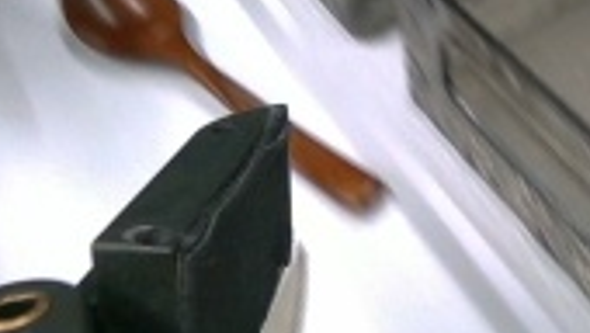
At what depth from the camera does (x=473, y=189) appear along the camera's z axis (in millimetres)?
265

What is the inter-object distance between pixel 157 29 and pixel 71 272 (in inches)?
4.13

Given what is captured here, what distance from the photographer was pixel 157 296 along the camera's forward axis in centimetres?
7.0

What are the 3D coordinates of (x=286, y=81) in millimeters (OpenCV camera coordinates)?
(-3, -35, 315)

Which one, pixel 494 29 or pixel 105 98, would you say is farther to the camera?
pixel 105 98

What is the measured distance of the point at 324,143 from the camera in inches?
11.21

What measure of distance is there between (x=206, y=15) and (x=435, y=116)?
126 mm

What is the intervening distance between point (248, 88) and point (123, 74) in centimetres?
5.6

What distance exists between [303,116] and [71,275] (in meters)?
0.10

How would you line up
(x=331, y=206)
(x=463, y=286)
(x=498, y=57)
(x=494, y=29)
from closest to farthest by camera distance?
(x=498, y=57), (x=463, y=286), (x=331, y=206), (x=494, y=29)

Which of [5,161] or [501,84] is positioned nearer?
[501,84]

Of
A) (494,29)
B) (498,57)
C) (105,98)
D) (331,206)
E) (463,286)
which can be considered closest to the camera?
(498,57)

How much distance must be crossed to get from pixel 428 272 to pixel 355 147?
0.199 feet

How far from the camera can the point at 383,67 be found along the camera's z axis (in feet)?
1.01

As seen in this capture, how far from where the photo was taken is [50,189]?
30.6 centimetres

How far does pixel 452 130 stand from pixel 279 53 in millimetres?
92

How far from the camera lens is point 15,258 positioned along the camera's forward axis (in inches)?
11.39

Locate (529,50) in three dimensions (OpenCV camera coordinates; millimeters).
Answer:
(97, -48, 299)

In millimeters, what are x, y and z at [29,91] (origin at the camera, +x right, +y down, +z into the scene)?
(-108, -32, 340)

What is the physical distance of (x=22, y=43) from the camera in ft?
1.18

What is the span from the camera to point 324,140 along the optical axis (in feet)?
0.96

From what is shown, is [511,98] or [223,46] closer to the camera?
[511,98]

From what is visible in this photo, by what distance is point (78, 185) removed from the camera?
30.4 cm
